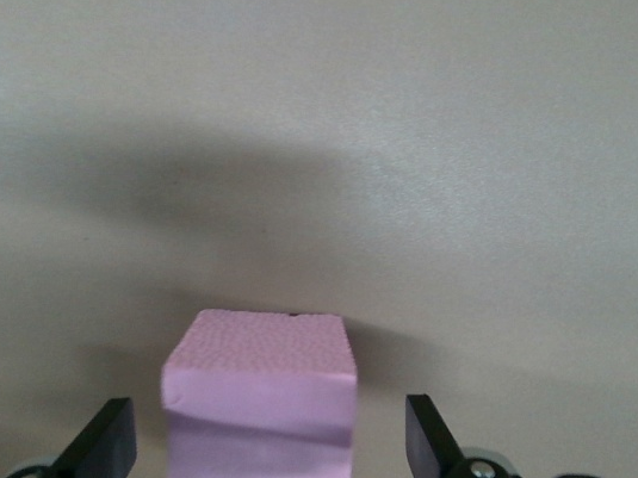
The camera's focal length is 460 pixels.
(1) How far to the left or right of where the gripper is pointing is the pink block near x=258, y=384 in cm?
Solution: Left 0.3 centimeters.
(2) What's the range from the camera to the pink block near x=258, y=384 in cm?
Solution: Roughly 14.0 centimeters.
